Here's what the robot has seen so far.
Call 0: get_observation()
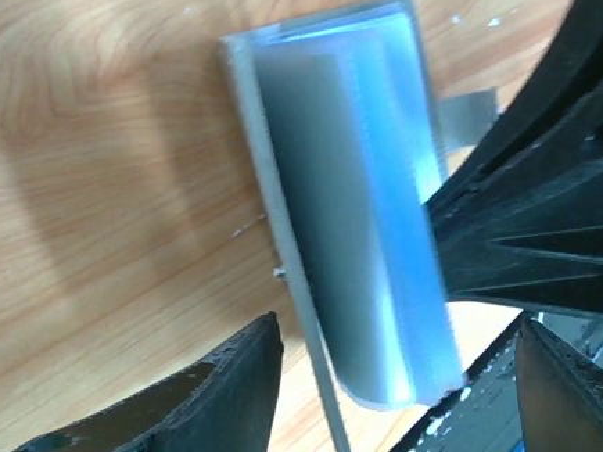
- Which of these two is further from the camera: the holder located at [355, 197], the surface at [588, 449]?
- The holder located at [355, 197].
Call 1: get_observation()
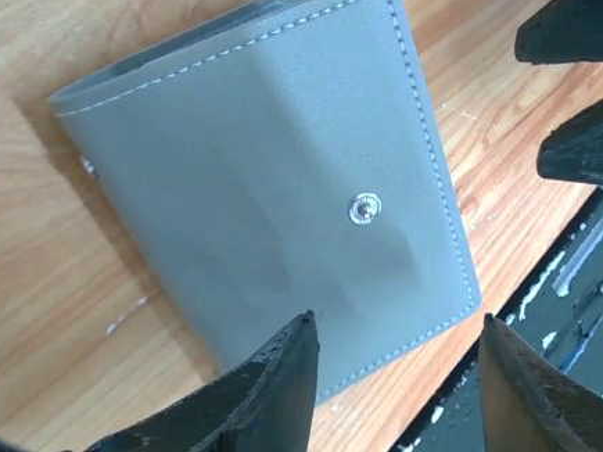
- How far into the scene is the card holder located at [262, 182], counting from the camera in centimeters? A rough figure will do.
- 15 centimetres.
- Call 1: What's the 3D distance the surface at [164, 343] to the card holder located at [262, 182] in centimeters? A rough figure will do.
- 6 centimetres.
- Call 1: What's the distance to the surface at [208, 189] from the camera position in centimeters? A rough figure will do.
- 14 centimetres.
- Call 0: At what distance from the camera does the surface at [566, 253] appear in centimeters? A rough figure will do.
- 15 centimetres.
